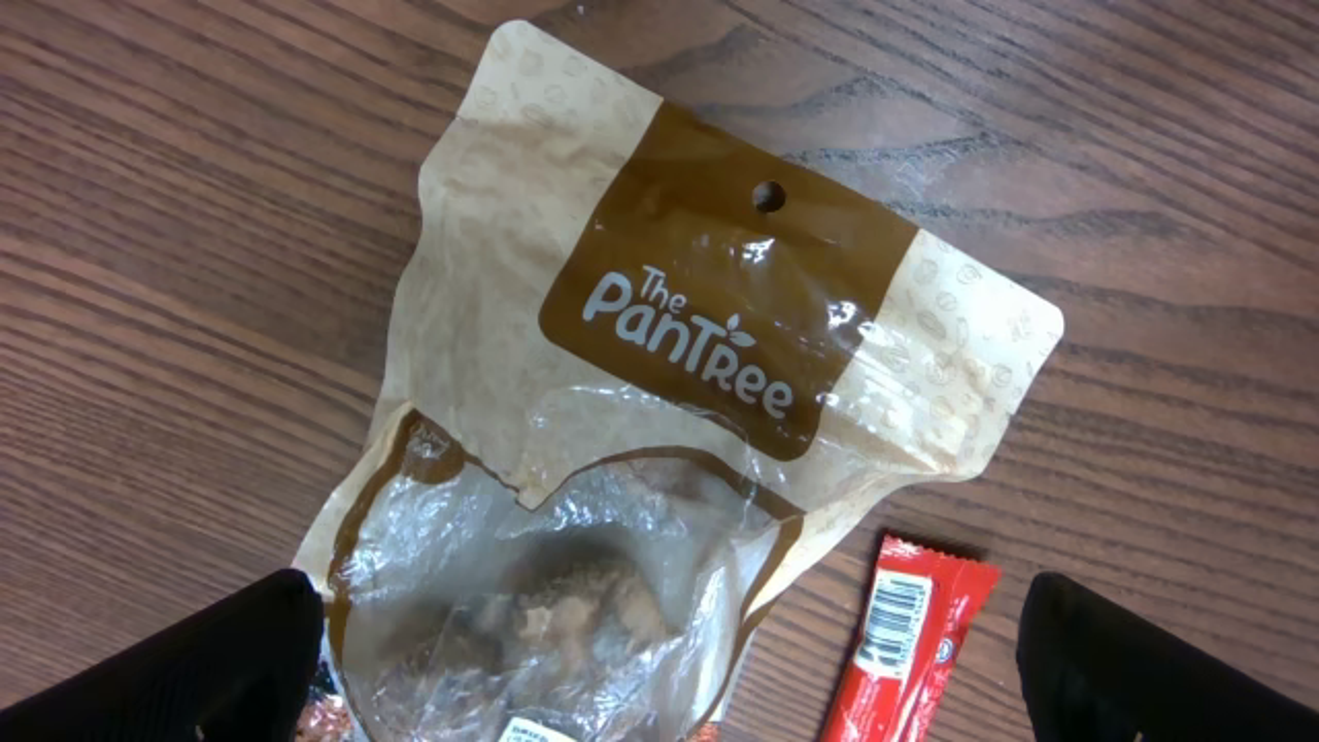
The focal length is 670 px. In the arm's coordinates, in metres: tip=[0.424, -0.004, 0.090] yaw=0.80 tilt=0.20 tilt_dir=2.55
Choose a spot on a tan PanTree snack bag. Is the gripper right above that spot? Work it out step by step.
Tan PanTree snack bag: pixel (703, 353)
Where the gripper would land: (667, 443)
Offset right in the picture ≈ 0.009 m
Offset up in the picture ≈ 0.021 m
Picture right, in the arm's axes = (cos(yaw), sin(yaw)) = (cos(0.80), sin(0.80)) = (0.697, 0.717)
Picture up, in the arm's axes = (-sin(yaw), cos(yaw)) = (-0.717, 0.697)
Move = offset right * picture right + offset up * picture up = 0.009 * (0.697, 0.717) + 0.021 * (-0.717, 0.697) = (-0.009, 0.021) m
New position = tip + move = (0.424, -0.004) + (-0.009, 0.021) = (0.415, 0.017) m
Distance to move = sqrt((-0.009)^2 + 0.021^2) = 0.023 m
Lined up (within 0.02 m)? 0.023 >= 0.02, so no
